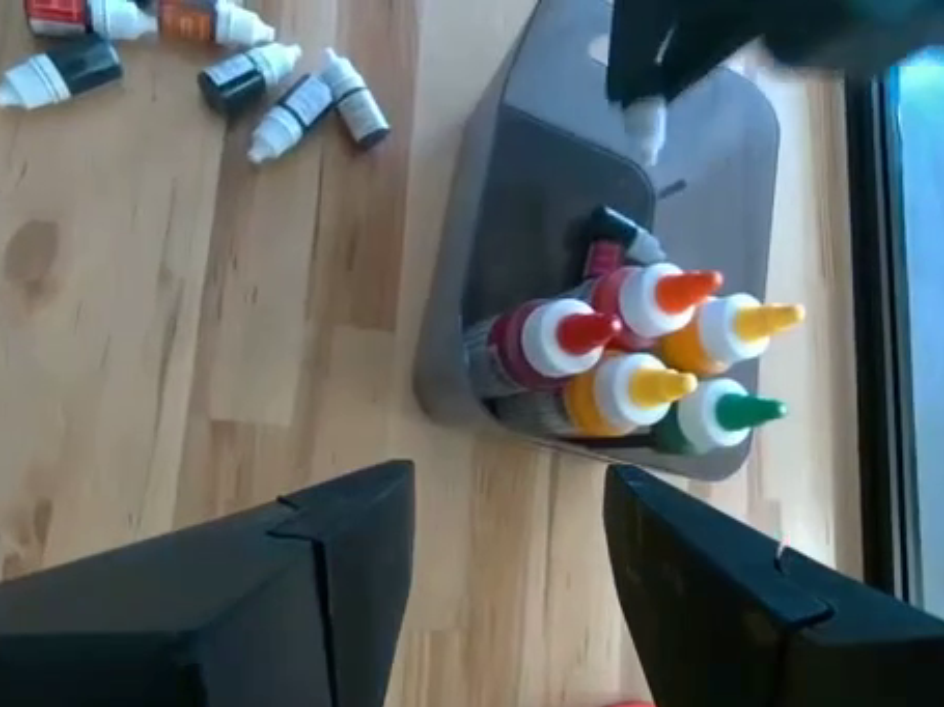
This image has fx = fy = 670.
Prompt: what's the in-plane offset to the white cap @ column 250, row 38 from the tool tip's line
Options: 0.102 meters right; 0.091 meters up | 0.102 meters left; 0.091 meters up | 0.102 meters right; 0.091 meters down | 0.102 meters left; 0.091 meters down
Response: 0.102 meters left; 0.091 meters up

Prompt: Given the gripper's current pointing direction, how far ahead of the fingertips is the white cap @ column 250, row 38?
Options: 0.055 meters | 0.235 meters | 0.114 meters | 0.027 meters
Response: 0.235 meters

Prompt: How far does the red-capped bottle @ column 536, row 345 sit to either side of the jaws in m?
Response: 0.018 meters right

